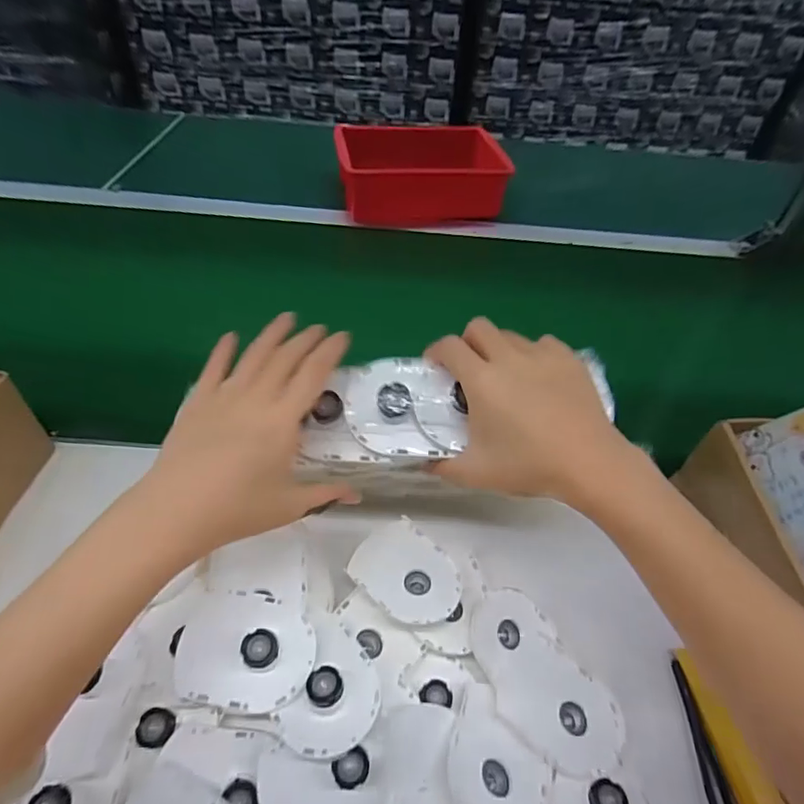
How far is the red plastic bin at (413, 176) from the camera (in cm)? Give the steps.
Endpoints: (338, 170), (514, 172)
Actual span ≈ 26.4 cm
Span in pixels = √((514 - 338)² + (172 - 170)²) = 176 px
Focal length ≈ 500 px
Distance from the camera = focal length · actual span / span in pixels = 500 · 26.4 / 176 = 75.0 cm
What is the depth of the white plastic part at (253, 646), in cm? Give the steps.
Endpoints: (175, 652), (316, 651)
Actual span ≈ 8.0 cm
Span in pixels = √((316 - 175)² + (652 - 651)²) = 141 px
Distance from the camera = focal length · actual span / span in pixels = 500 · 8.0 / 141 = 28.4 cm
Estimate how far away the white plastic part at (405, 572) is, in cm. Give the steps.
Endpoints: (365, 538), (451, 615)
Actual span ≈ 7.9 cm
Span in pixels = √((451 - 365)² + (615 - 538)²) = 115 px
Distance from the camera = focal length · actual span / span in pixels = 500 · 7.9 / 115 = 34.3 cm
